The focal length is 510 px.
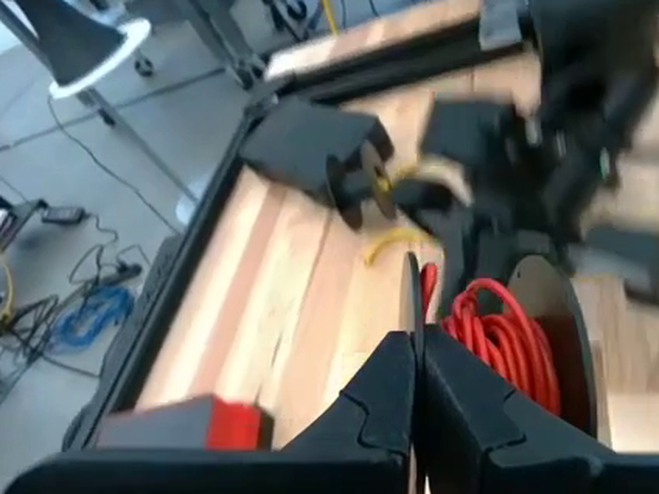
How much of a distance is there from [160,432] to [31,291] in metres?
2.34

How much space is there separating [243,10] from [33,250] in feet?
5.69

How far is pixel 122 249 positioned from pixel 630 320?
85.52 inches

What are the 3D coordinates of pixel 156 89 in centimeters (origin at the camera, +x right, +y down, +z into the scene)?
(-108.0, -98.9, 328.4)

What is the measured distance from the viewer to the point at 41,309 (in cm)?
217.5

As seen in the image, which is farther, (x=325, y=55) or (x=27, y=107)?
(x=27, y=107)

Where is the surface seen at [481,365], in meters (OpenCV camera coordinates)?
(0.025, 0.020, 0.081)

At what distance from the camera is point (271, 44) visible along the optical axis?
2791mm

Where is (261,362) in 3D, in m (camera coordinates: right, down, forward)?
(-0.051, 0.090, 0.392)

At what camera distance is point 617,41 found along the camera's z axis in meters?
0.22

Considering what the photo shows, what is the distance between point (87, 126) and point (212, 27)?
1.40 metres

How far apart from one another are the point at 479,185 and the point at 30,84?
201.06 inches

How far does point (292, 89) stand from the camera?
0.63 meters

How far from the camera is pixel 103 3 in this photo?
3.25 meters

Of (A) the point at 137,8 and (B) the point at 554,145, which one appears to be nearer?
(B) the point at 554,145

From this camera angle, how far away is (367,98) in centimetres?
55.9

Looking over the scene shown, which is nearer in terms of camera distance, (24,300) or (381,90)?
(381,90)

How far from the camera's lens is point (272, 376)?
37.7 centimetres

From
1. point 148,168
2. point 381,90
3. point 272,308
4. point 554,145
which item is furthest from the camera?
point 148,168

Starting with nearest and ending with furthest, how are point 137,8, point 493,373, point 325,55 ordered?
point 493,373
point 325,55
point 137,8

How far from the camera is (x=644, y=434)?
9.35 inches

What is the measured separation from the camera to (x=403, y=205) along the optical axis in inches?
12.80

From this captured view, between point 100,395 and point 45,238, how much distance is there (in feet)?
8.20
